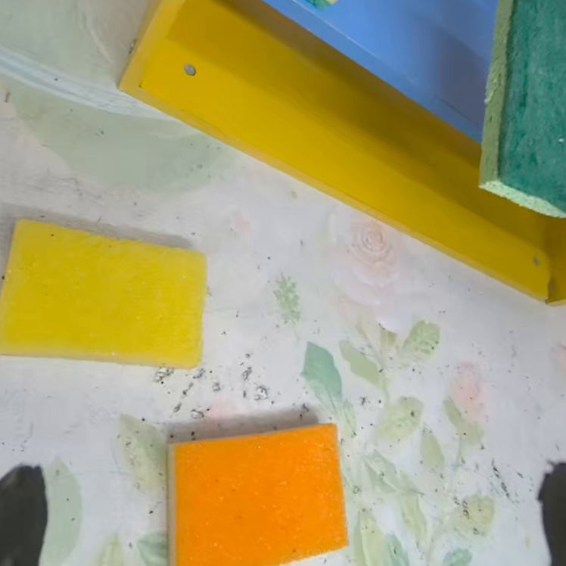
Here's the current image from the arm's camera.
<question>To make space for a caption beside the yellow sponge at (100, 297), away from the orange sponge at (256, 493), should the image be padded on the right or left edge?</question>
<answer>Left</answer>
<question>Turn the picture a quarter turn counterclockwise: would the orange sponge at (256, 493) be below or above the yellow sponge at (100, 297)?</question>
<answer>Above</answer>
